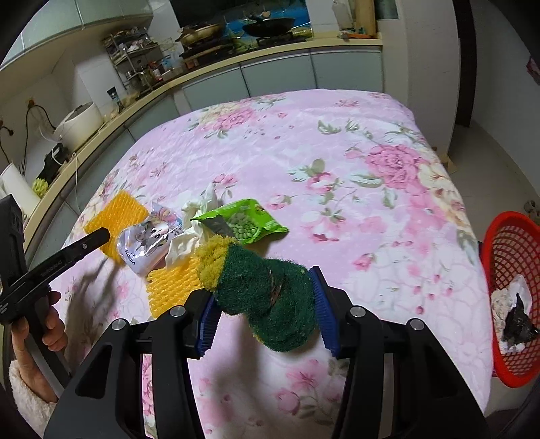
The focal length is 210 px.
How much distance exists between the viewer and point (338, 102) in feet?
1.03

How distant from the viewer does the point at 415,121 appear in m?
0.71

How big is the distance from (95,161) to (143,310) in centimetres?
70.4

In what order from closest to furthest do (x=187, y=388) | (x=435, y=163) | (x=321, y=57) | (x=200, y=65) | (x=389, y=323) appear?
1. (x=187, y=388)
2. (x=389, y=323)
3. (x=435, y=163)
4. (x=321, y=57)
5. (x=200, y=65)

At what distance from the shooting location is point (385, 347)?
2.37 inches

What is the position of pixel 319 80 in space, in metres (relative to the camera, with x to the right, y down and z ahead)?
(0.263, -0.729, 0.868)

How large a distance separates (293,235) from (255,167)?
11.1 centimetres

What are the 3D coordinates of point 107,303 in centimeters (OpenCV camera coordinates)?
(-18.2, 9.3, 17.0)

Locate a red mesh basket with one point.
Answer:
[486, 250]

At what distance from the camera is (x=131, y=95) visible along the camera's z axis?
94.6cm

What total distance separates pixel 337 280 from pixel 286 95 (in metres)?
0.39

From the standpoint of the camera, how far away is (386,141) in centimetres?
21.1

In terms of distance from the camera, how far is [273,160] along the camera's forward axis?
0.796 feet

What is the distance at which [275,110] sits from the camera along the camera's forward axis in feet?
1.10

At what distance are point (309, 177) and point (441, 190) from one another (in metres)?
0.14

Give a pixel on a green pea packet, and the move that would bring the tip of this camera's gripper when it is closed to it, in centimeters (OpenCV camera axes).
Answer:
[242, 223], offset (-2.0, -3.5, 2.8)

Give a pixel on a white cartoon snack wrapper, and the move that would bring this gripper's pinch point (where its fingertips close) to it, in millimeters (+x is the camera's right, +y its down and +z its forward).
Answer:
[148,239], offset (-117, -19, 48)

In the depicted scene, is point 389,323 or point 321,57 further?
point 321,57

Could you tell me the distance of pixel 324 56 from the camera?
0.76 meters

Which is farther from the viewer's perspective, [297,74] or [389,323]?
[297,74]
